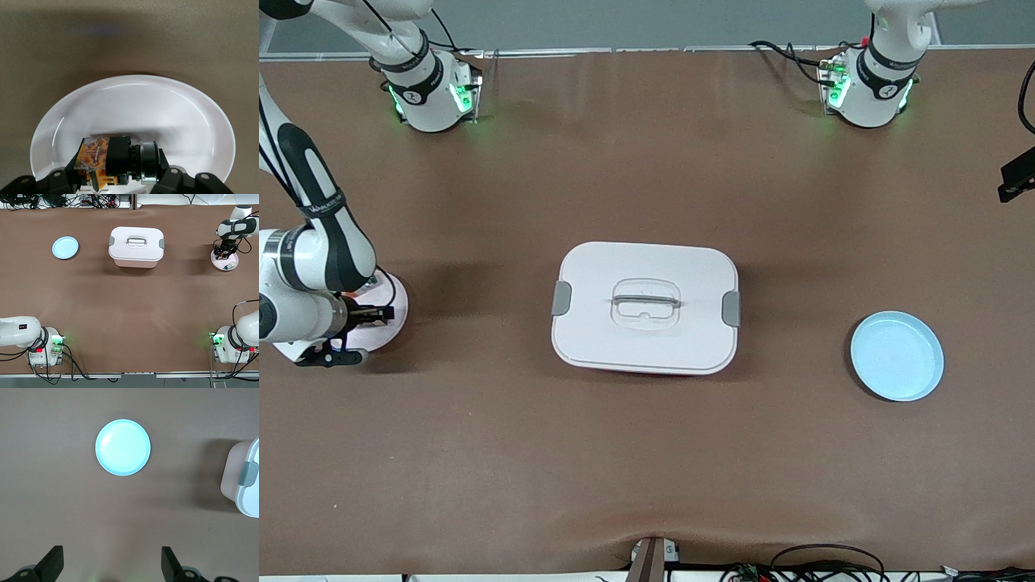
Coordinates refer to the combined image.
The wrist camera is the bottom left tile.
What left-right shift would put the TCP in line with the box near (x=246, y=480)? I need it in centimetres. Right by 33.9 centimetres.
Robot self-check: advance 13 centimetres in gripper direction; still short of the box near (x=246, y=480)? Yes.
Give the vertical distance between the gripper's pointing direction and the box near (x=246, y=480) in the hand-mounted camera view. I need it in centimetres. Up by 7.1 centimetres.
